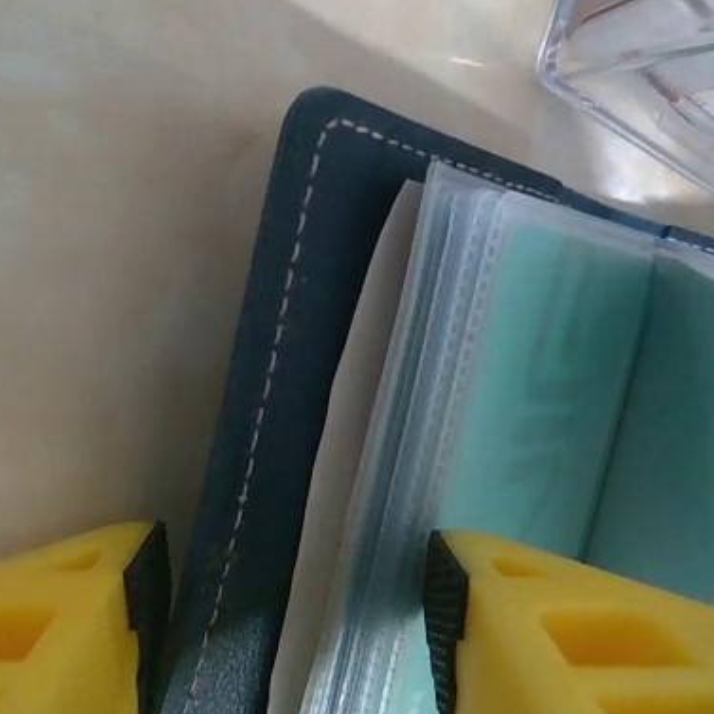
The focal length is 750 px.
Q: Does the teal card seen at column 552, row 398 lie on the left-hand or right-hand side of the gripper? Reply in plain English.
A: To line up with the teal card seen at column 552, row 398, the gripper must shift right.
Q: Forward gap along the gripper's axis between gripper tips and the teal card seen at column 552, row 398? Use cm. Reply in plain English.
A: The remaining forward travel before the fingers are even with the teal card seen at column 552, row 398 is 2.6 cm.
